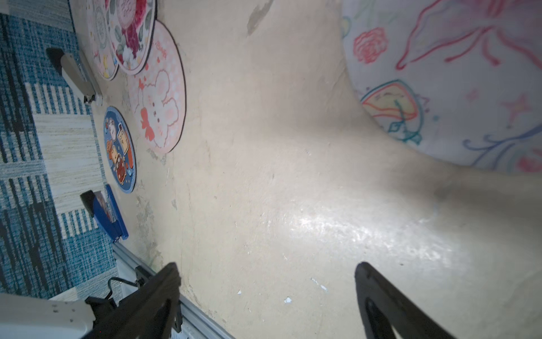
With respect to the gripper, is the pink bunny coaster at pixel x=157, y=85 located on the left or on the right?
left

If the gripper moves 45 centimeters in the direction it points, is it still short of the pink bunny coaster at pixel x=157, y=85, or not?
No.

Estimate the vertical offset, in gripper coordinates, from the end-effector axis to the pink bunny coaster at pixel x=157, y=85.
6.4 centimeters up.

